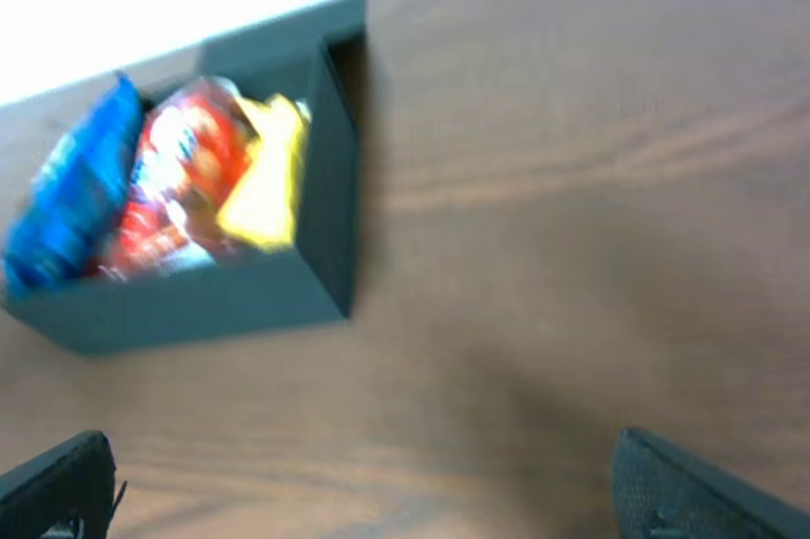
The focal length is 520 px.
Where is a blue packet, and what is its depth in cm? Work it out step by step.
Position in the image: (59, 234)
Opposite edges: (40, 171), (121, 211)
Size in the image = sqrt((121 - 40)**2 + (211 - 171)**2) = 90 px
Physical size ~ 5.6 cm
Distance = focal length * physical size / size in the image = 520 * 5.6 / 90 = 32.4 cm
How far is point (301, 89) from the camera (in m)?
0.380
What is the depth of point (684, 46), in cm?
34.6
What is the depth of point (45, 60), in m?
0.675
